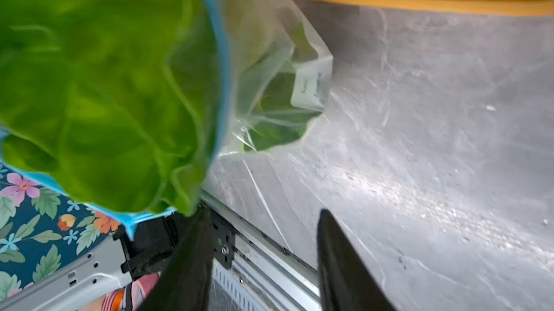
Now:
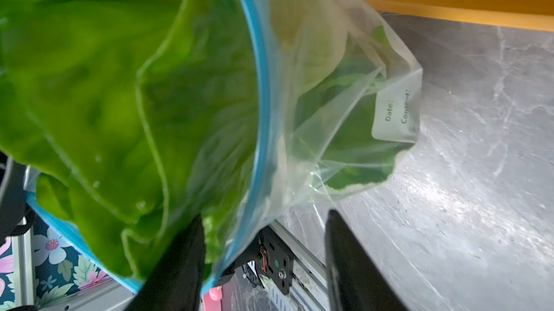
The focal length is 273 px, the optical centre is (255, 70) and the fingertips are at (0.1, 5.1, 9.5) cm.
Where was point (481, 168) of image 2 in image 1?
[374, 122]
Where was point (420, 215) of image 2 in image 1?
[335, 167]
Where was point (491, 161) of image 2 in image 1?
[381, 115]
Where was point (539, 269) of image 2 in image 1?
[411, 189]
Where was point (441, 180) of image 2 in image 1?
[349, 136]
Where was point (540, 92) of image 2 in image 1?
[408, 59]
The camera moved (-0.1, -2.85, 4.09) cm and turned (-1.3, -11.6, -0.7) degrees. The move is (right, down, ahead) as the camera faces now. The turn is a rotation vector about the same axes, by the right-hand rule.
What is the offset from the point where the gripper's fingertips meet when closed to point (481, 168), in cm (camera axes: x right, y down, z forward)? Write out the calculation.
Match in image 1: (374, 122)
Lens distortion: small
With the camera's turn undone = (374, 122) rotated by (1.3, 11.6, 0.7) degrees = (446, 123)
Parallax in y = 123 - 168 = -45 px
Pixels from centre = 123 - 70 = 53 px
Depth = (focal length × move down - pixels from centre × move ahead) / parallax = (273 × (-2.85) - 53 × 4.09) / (-45) = (-778.05 - 216.77) / (-45) = -994.82 / (-45) = 22.1 cm
Right of the camera ≈ 18.2 cm
Down from the camera ≈ 7.5 cm
From the fingertips = (right, down, depth) - fingertips = (18.2, 7.5, 22.1) - (0.1, 5.1, 9.5) = (18.1, 2.4, 12.6) cm
Between the fingers? no
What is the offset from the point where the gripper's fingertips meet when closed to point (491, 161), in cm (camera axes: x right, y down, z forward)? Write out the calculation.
Match in image 1: (381, 115)
Lens distortion: small
With the camera's turn undone = (381, 115) rotated by (1.3, 11.6, 0.7) degrees = (455, 116)
Parallax in y = 116 - 161 = -45 px
Pixels from centre = 116 - 70 = 46 px
Depth = (focal length × move down - pixels from centre × move ahead) / parallax = (273 × (-2.85) - 46 × 4.09) / (-45) = (-778.05 - 188.14) / (-45) = -966.19 / (-45) = 21.5 cm
Right of the camera ≈ 18.6 cm
Down from the camera ≈ 6.8 cm
From the fingertips = (right, down, depth) - fingertips = (18.6, 6.8, 21.5) - (0.1, 5.1, 9.5) = (18.5, 1.7, 12.0) cm
Between the fingers? no
